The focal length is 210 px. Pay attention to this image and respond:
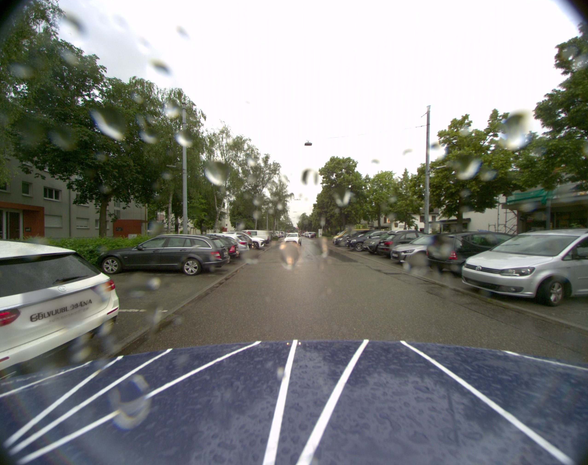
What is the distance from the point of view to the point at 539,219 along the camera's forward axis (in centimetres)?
1769

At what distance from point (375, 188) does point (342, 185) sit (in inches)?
325

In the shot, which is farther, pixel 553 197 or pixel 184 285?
pixel 553 197

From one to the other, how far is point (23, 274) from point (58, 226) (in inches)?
1123

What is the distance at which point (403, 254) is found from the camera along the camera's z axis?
9863 millimetres

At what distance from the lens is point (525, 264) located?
4.67 metres

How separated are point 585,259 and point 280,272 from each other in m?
8.56

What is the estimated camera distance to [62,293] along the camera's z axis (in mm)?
2373

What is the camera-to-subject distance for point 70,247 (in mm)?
7443

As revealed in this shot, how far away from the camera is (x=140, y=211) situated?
3348 centimetres

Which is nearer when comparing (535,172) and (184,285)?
(184,285)

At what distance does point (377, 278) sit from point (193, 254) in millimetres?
6764

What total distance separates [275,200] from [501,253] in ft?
116

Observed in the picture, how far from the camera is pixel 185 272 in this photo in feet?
24.2

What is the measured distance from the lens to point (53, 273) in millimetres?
2505

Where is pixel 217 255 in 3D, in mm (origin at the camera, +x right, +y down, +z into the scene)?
(-2798, 854, 7674)

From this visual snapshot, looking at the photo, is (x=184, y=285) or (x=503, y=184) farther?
(x=503, y=184)

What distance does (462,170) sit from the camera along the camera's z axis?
16638mm

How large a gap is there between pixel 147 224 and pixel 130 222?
480 cm

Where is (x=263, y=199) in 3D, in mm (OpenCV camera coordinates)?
(-5194, -5557, 35772)

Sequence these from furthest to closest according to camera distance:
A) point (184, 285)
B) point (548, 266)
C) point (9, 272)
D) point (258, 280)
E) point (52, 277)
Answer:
point (258, 280) → point (184, 285) → point (548, 266) → point (52, 277) → point (9, 272)

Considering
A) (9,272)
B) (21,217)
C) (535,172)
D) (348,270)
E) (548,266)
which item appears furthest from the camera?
(21,217)

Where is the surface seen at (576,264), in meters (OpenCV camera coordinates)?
(5.99, 0.68, 4.38)
